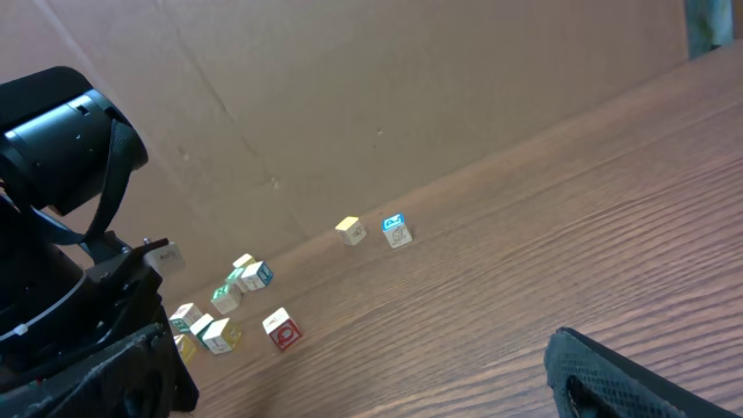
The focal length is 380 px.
The off-center distance of the pale wooden cube seen at x=223, y=334 from the gripper centerline is 0.183 m to the left.
Along where the gripper points, the separation between its tips and the pale wooden cube seen at x=223, y=334 is 0.286 m.
